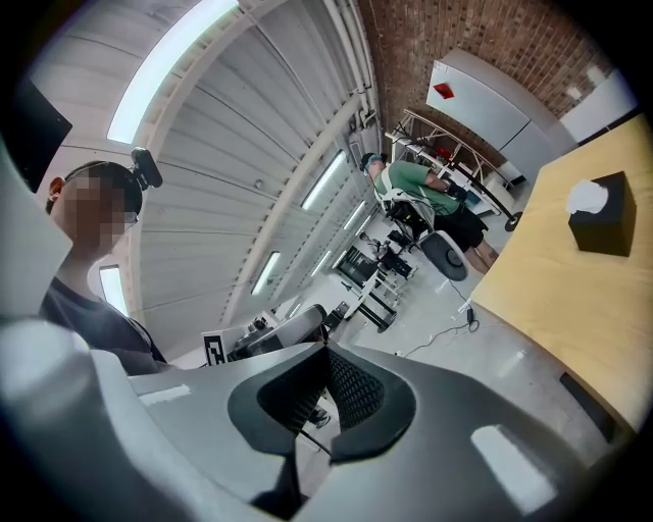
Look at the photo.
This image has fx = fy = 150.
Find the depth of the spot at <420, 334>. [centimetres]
about 167.5cm
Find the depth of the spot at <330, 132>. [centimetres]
about 205.1cm
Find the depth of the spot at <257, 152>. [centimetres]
about 160.3cm
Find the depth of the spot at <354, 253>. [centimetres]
about 502.2cm
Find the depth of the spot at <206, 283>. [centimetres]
about 234.1cm
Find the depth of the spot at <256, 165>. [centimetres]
about 173.1cm
